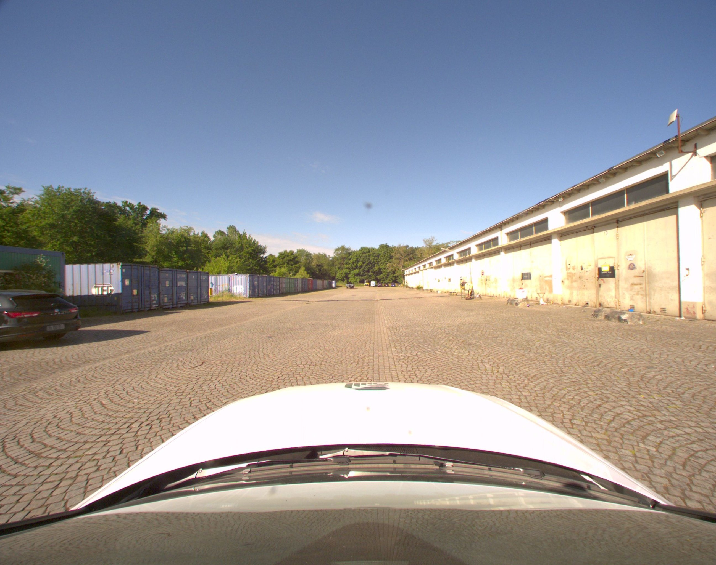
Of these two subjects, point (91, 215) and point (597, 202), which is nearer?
point (597, 202)

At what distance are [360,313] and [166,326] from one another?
8.28 metres

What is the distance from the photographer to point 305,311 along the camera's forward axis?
51.9 ft

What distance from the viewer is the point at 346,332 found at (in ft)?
27.6

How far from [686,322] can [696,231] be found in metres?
2.82

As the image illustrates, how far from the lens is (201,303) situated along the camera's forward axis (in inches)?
813

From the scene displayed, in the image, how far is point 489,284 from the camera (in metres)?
23.2

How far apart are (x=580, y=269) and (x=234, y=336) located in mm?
15177

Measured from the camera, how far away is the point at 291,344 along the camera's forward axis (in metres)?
6.63

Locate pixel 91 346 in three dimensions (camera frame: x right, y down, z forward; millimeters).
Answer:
(-7285, 1742, 7176)

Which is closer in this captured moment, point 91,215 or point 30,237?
point 30,237

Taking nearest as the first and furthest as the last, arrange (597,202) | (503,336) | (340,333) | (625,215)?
(503,336)
(340,333)
(625,215)
(597,202)

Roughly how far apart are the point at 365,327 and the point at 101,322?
11.7m

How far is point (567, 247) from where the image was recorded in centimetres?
1366

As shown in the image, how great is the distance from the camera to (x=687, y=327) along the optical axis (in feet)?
23.4

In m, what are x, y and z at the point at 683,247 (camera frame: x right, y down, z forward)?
(10.06, -1.05, 8.40)

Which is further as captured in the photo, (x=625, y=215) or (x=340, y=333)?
(x=625, y=215)

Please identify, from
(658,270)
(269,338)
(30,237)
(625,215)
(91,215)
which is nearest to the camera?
(269,338)

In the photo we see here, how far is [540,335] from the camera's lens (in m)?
6.89

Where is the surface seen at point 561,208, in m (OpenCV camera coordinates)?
(10.25, -3.70, 13.86)

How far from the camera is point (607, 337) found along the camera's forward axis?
633 centimetres

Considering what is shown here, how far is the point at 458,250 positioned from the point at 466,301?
14.1 meters

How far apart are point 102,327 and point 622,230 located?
2047cm
